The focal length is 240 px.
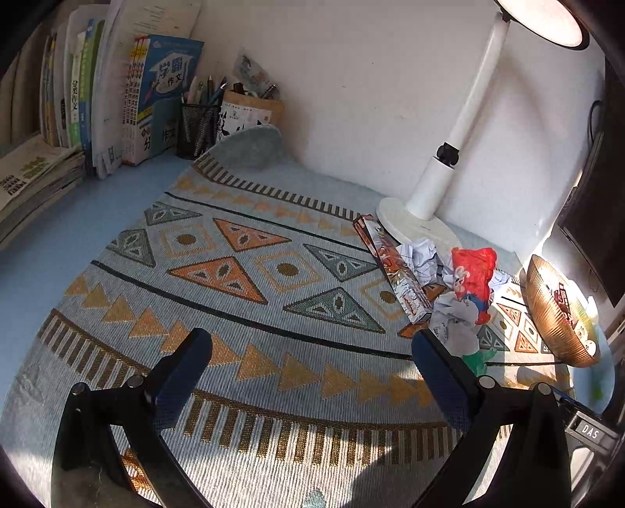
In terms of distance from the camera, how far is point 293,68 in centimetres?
29.5

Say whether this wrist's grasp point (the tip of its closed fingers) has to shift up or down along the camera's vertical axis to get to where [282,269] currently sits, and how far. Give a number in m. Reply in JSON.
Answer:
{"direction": "up", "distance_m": 0.028}

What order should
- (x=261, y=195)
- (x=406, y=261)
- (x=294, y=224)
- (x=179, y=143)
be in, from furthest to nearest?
(x=179, y=143) → (x=261, y=195) → (x=294, y=224) → (x=406, y=261)

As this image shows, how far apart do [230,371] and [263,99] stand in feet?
1.033

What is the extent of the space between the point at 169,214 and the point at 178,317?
12.8cm

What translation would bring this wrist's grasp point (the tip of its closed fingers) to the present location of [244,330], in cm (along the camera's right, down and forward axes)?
(-4.4, 1.2, 2.3)

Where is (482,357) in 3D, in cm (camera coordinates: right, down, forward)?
(15.9, 8.9, 16.6)

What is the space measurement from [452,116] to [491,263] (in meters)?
0.276

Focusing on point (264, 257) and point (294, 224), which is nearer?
point (264, 257)

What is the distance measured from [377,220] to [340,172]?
0.421ft

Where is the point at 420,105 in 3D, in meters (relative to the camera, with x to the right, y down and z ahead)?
(0.182, -0.255, 0.304)

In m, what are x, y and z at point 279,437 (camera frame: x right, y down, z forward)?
(-0.017, 0.099, 0.107)

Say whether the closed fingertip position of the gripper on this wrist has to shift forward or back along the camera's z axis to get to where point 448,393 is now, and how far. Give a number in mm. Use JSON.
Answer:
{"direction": "back", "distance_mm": 65}

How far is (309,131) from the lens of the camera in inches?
14.23

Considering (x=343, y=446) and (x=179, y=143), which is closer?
(x=343, y=446)

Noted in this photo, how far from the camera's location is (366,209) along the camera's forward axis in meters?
0.347

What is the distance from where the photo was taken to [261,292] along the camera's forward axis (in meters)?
0.183

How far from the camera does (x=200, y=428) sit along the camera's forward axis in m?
0.097

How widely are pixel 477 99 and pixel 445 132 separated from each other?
103mm

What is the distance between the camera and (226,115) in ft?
0.903

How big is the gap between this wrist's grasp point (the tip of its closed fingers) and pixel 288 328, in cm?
4.1

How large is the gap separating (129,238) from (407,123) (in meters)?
0.418

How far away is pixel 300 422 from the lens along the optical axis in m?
0.117

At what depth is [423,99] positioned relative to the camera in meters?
0.296

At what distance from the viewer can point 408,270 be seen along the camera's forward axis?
0.232 metres

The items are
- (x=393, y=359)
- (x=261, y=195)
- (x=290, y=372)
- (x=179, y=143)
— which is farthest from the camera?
(x=179, y=143)

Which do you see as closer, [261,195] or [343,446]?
[343,446]
